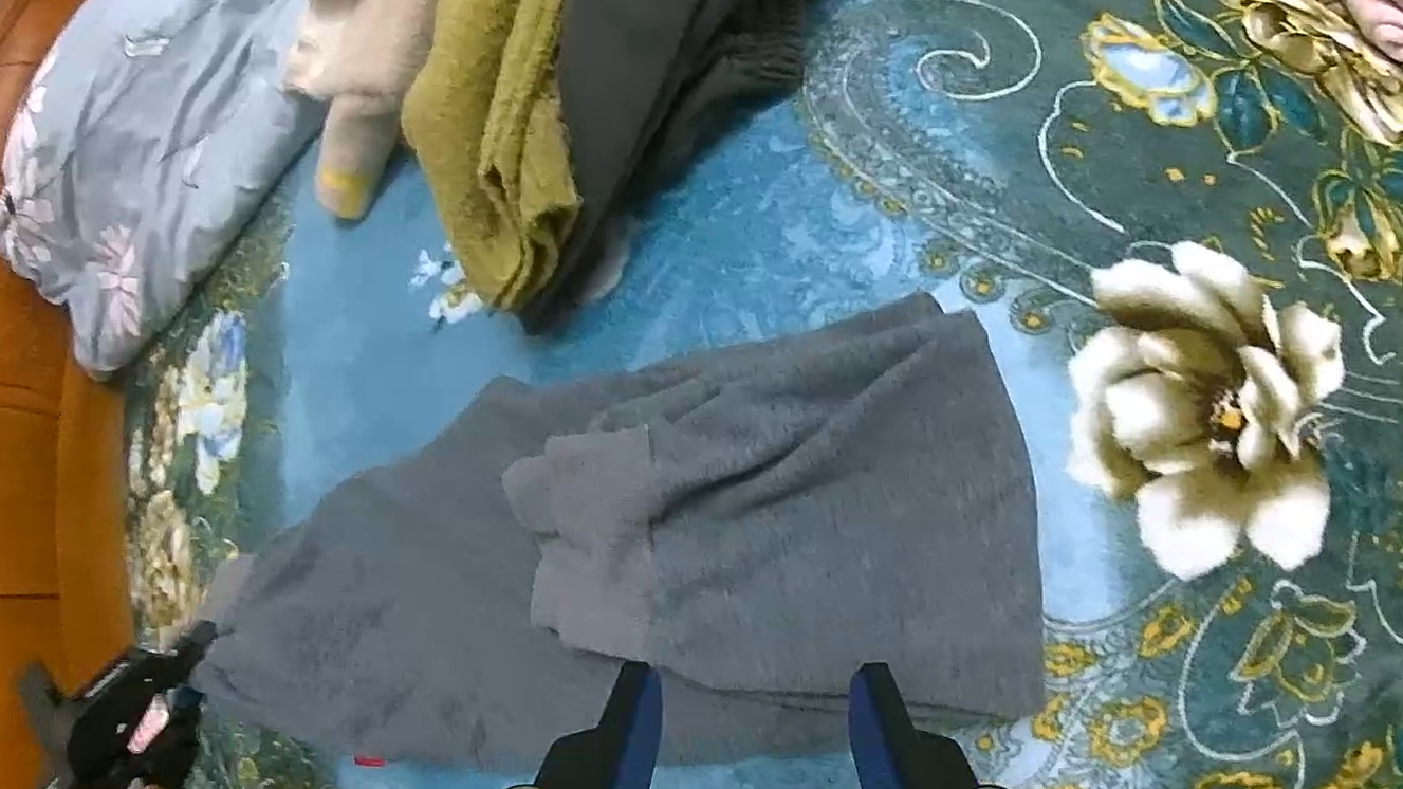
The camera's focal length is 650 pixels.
Question: Test: the grey garment at 797,520 width greater than 0.2 metres? True or false?
Answer: false

Question: I'm wondering how far the dark garment at 709,34 is from the grey garment at 797,520. (in meters)
Answer: 0.247

Question: How far away from the viewer does the dark garment at 709,34 sit? (in meters)
Answer: 0.265

